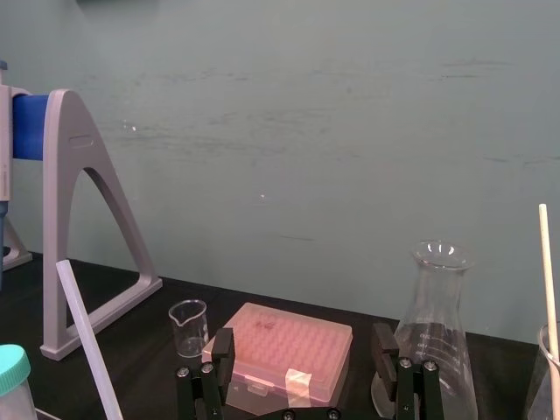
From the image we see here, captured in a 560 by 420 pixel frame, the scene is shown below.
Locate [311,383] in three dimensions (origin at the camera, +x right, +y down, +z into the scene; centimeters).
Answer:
(2.1, 13.0, 26.4)

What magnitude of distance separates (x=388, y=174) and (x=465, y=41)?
23.4 centimetres

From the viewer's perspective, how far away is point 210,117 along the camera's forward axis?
2.330 feet

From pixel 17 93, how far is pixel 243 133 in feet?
1.281

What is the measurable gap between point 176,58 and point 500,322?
2.647ft

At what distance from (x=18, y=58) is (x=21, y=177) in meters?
0.340

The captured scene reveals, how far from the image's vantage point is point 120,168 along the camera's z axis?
843 millimetres

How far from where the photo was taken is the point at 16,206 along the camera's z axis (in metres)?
1.058

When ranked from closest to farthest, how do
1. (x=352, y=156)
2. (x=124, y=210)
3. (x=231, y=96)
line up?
1. (x=124, y=210)
2. (x=352, y=156)
3. (x=231, y=96)

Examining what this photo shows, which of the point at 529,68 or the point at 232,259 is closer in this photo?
the point at 529,68

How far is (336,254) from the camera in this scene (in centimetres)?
71.0

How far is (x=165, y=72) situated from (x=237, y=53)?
0.172 metres

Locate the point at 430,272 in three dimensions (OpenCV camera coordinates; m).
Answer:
(0.104, 0.040, 0.242)

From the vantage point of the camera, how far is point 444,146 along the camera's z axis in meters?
0.574

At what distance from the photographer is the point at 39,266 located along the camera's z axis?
1.874 feet

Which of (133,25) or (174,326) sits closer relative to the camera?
(174,326)

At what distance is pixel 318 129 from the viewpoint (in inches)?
25.20

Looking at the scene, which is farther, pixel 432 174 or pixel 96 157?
pixel 432 174

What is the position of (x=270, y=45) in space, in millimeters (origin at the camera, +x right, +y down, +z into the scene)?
(-23, -307, 620)

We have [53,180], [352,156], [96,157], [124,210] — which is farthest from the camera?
[352,156]

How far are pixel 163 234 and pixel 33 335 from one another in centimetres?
47.0

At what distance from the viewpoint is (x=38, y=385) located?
0.335 metres

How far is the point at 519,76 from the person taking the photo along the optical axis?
509 mm
